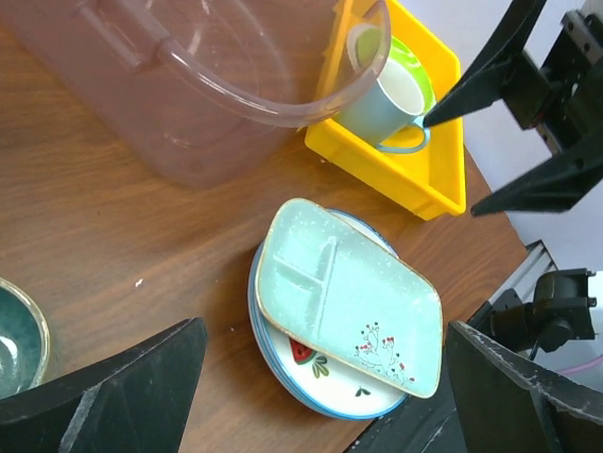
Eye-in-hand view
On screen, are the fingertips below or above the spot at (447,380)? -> The fingertips appear above the spot at (447,380) in the image.
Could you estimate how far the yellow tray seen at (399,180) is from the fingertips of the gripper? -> 41 centimeters in a straight line.
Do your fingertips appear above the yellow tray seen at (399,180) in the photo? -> No.
